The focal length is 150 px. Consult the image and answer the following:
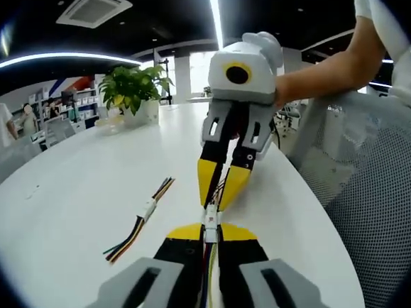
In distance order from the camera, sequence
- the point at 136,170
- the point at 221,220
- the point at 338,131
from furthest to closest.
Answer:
1. the point at 136,170
2. the point at 338,131
3. the point at 221,220

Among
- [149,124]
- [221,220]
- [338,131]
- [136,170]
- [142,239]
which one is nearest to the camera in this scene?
[142,239]

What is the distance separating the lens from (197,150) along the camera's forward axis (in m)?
0.352

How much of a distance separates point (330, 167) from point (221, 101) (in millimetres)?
212

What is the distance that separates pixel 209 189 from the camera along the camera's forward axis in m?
0.149

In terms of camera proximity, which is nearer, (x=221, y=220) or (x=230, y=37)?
(x=221, y=220)

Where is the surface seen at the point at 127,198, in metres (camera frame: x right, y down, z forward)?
(-0.115, 0.065, 0.193)

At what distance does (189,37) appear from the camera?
362.5cm

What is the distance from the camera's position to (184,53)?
4.677m

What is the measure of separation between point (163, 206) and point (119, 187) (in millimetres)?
102

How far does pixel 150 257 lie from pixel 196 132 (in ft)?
1.392

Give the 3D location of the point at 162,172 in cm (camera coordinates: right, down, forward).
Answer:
(-7.8, 3.3, 26.0)

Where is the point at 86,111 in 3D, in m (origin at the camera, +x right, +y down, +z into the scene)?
(-4.315, -1.546, 4.018)

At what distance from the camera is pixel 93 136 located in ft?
2.105

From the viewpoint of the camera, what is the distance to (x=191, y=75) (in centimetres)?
497.4

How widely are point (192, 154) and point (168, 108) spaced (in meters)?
1.244

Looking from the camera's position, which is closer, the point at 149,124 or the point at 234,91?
the point at 234,91

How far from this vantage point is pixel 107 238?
0.403 ft

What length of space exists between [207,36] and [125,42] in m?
2.529

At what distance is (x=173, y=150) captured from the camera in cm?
35.7

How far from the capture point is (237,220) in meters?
0.153

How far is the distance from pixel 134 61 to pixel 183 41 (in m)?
1.974

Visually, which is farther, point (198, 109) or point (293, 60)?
point (293, 60)
